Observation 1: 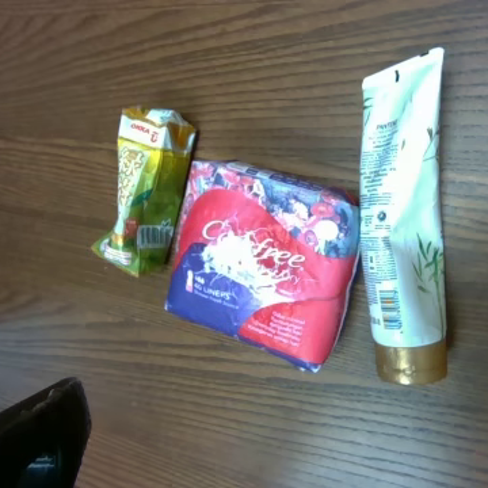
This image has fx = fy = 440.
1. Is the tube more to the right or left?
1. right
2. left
1
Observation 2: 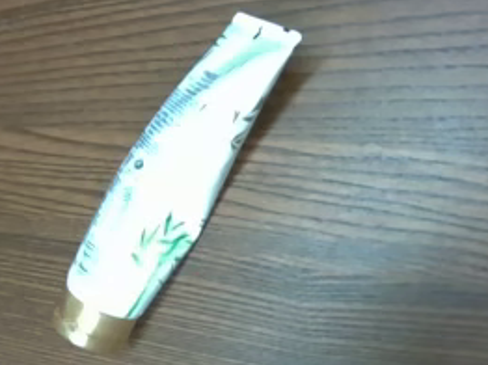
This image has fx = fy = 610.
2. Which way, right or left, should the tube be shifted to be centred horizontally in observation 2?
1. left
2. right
2
